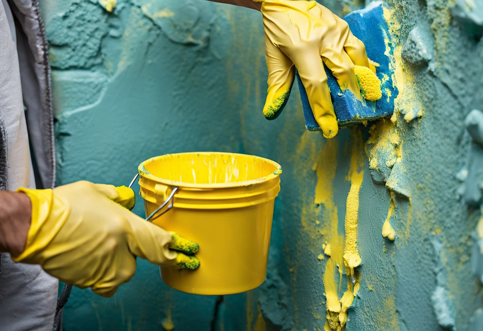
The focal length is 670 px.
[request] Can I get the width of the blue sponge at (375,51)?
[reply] ~12.8 cm
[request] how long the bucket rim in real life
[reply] ~17.3 cm
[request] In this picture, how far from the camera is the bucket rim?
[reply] ~80.9 cm
